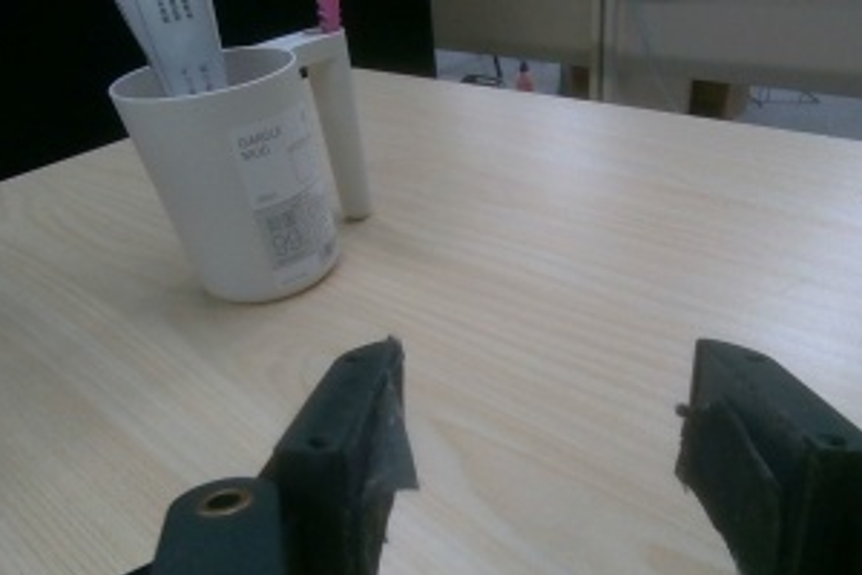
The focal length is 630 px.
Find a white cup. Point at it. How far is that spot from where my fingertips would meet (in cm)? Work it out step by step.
Where the fingertips would meet: pixel (539, 381), depth ≈ 11.2 cm
White cup: pixel (225, 142), depth ≈ 24.3 cm
Ahead = object depth − fingertip depth = 24.3 − 11.2 = 13.1 cm
Right of the fingertips ≈ -11.2 cm
Down from the fingertips ≈ -8.6 cm
Total distance = √(ahead² + right² + down²) = √(13.1² + (-11.2)² + (-8.6)²) = 19.3 cm
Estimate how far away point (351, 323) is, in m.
0.276
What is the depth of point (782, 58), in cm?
142.2
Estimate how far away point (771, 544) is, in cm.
7.5
